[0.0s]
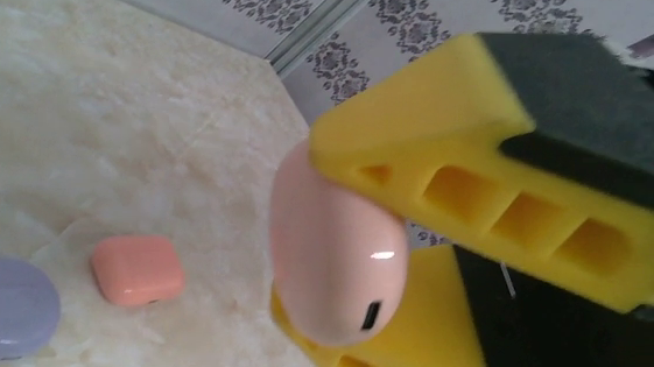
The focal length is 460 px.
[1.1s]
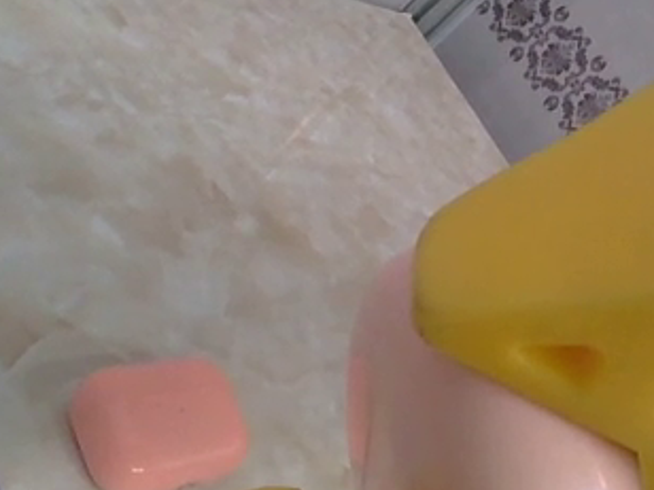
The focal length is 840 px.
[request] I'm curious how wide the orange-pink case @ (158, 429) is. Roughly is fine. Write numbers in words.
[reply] Six centimetres
